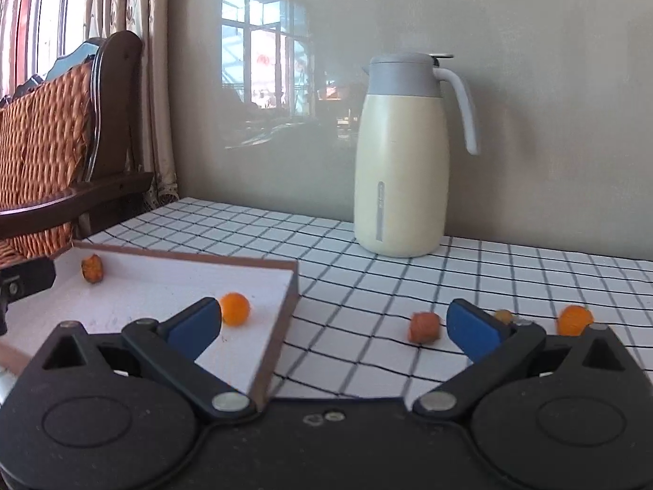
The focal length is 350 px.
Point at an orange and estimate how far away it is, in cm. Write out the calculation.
Position in the image: (235, 307)
Edge pixels: (231, 292), (239, 325)
Size in the image = √((239 - 231)² + (325 - 292)²) = 34 px
Real size ≈ 3.2 cm
Distance = focal length · real size / size in the image = 350 · 3.2 / 34 = 32.9 cm
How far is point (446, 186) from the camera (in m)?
0.466
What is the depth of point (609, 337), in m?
0.069
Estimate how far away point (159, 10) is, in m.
0.625
